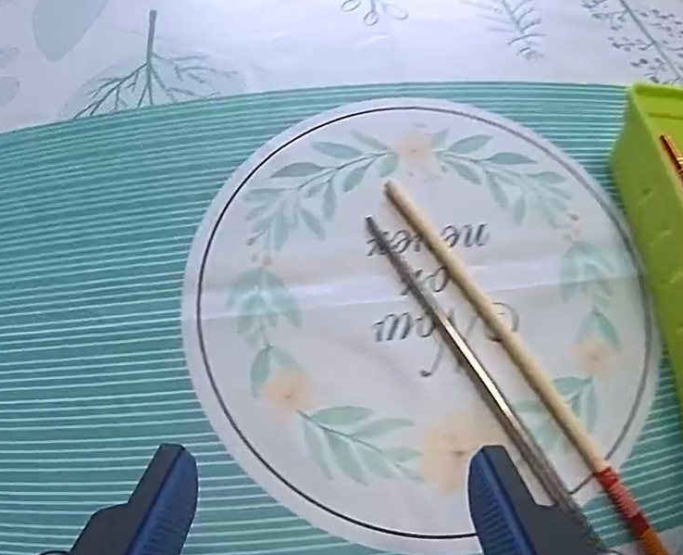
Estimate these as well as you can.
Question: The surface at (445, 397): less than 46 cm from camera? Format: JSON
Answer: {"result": true}

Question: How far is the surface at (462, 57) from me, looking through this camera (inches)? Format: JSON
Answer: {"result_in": 11.6}

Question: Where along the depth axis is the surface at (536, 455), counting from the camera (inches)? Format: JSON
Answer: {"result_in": 7.8}

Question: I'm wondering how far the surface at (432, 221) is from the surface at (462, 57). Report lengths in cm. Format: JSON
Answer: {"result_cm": 11.2}

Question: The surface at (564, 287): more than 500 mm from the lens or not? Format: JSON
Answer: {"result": false}

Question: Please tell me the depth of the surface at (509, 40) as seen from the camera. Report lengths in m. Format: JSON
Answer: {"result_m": 0.303}

